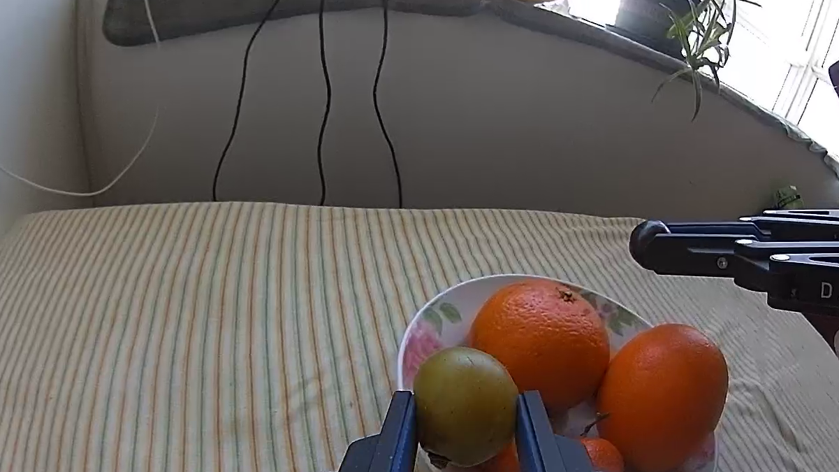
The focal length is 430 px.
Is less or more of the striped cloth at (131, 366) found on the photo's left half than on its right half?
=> more
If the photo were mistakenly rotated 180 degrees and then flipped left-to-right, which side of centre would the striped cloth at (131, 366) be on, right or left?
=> left
